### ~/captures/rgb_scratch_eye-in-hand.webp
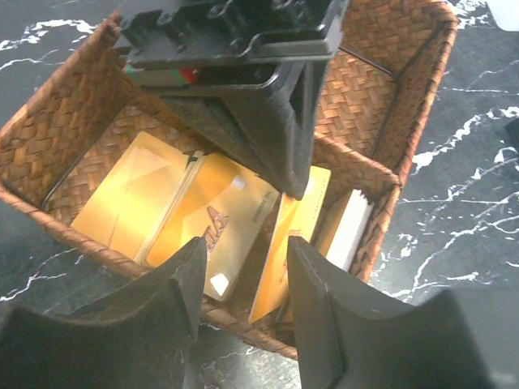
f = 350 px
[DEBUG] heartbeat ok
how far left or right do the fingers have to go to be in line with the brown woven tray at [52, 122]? Left 101 mm.
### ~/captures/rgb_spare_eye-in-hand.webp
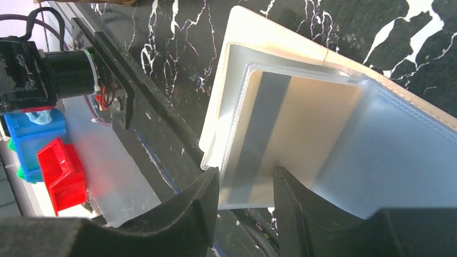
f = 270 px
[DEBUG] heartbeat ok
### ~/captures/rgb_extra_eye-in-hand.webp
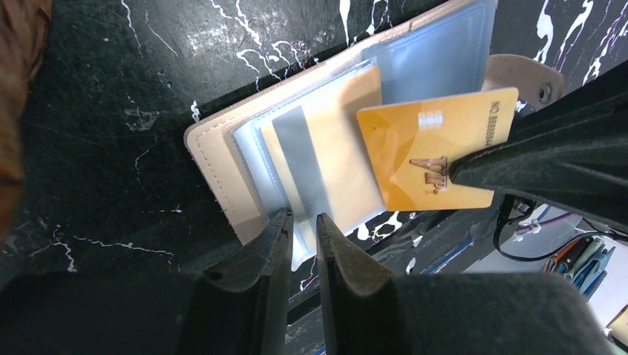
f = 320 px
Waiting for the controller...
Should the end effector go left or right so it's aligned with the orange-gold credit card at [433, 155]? Right.
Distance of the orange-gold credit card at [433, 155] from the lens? 139 mm.
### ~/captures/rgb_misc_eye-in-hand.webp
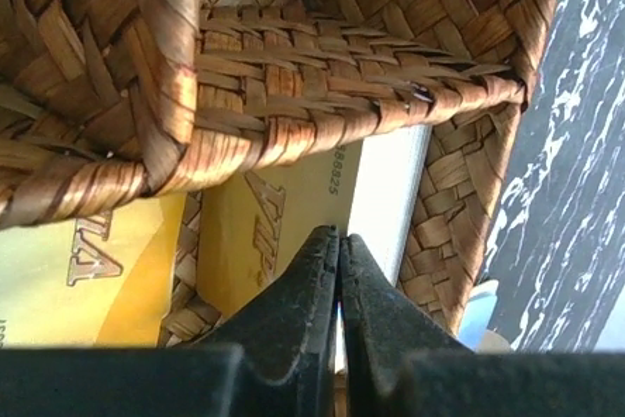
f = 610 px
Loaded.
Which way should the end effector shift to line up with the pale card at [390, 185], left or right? Right.
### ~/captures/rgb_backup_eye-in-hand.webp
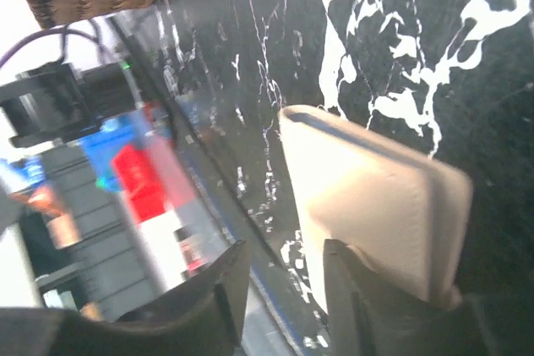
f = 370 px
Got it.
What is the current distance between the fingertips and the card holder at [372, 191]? 54 mm.
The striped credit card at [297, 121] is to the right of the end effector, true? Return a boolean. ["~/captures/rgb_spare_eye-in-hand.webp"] True
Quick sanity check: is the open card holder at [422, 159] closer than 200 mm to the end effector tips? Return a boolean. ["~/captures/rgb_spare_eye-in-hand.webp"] True
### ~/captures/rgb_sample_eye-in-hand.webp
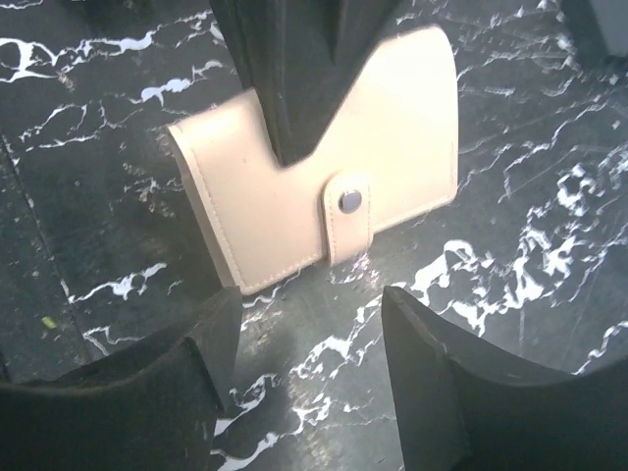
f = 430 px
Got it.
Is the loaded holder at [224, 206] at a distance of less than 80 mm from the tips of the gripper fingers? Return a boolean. True
